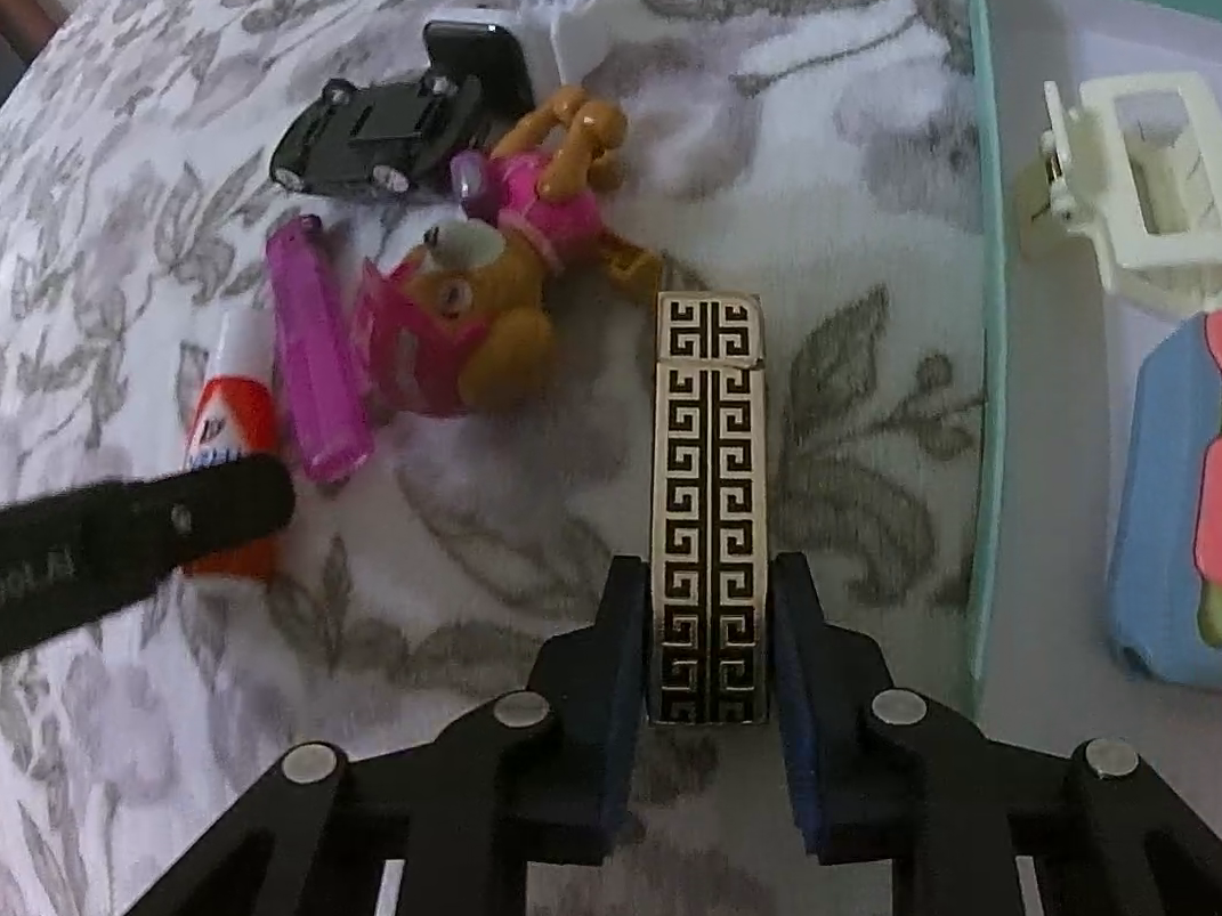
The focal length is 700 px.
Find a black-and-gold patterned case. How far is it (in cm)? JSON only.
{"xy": [710, 478], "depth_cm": 12.1}
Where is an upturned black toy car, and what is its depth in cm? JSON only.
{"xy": [356, 143], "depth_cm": 16.0}
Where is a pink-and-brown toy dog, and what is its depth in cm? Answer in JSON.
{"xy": [504, 274], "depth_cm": 13.1}
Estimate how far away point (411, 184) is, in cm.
15.4
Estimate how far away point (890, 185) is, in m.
0.15
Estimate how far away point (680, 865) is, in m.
0.11
